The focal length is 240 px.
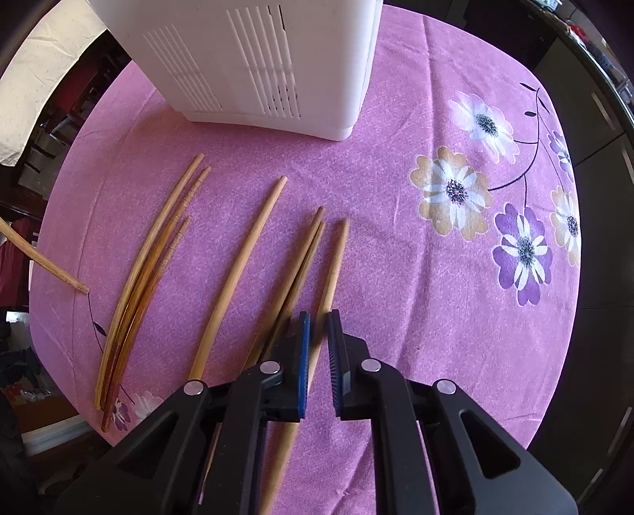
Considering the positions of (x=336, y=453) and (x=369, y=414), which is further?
(x=336, y=453)

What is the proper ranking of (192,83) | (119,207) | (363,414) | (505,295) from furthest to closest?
(119,207), (505,295), (192,83), (363,414)

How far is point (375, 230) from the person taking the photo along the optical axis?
13.4 cm

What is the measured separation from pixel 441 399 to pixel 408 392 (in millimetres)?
11

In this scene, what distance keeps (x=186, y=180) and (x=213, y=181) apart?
0.069 ft

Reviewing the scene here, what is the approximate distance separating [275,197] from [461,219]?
0.377 ft

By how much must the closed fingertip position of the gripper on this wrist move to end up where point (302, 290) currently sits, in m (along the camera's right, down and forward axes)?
(-0.008, -0.020, 0.003)

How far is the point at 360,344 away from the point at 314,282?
0.155ft

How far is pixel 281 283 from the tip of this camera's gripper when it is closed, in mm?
31

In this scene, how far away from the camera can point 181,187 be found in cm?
14.3

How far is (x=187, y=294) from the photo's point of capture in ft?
0.444

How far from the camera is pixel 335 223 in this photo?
0.136m

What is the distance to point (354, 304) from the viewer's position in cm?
12.9

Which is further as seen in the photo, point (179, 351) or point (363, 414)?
point (179, 351)

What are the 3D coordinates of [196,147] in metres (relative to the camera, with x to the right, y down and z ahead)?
(-0.086, -0.083, 0.149)

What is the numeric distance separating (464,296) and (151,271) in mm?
200

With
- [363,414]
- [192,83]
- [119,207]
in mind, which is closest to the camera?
[363,414]

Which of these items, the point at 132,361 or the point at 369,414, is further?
the point at 132,361

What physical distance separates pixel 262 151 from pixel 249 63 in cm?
6.5

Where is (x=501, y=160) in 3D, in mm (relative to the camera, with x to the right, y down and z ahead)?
(145, -79, 136)

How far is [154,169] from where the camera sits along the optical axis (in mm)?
149

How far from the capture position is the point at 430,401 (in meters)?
0.065

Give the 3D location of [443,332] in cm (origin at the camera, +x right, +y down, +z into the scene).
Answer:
(7.5, 4.2, 12.4)

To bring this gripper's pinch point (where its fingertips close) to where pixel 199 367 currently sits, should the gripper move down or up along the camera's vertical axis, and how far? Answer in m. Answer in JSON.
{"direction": "down", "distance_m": 0.029}

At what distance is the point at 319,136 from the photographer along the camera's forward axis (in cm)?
14.1

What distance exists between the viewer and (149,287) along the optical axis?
0.438 ft

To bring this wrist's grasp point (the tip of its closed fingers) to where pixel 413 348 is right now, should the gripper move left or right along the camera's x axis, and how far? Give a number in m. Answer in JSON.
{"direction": "right", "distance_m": 0.054}
